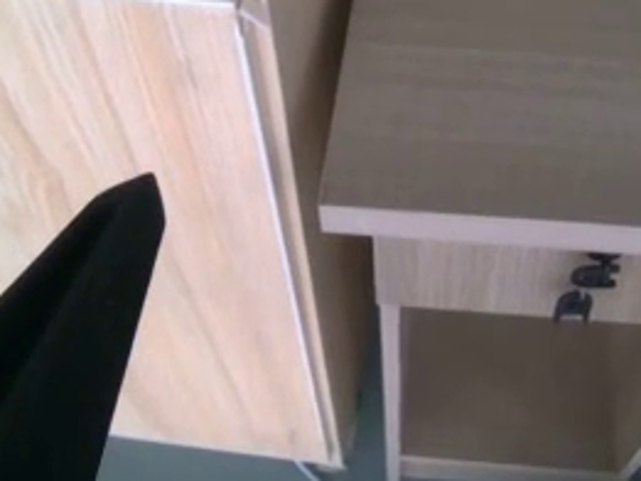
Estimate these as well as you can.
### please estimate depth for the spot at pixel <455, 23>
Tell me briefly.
Its depth is about 21.9 inches.

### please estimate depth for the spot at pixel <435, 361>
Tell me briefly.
Its depth is about 41.8 inches.

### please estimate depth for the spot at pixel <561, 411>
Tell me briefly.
Its depth is about 40.0 inches.

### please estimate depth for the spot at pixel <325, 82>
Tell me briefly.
Its depth is about 23.5 inches.

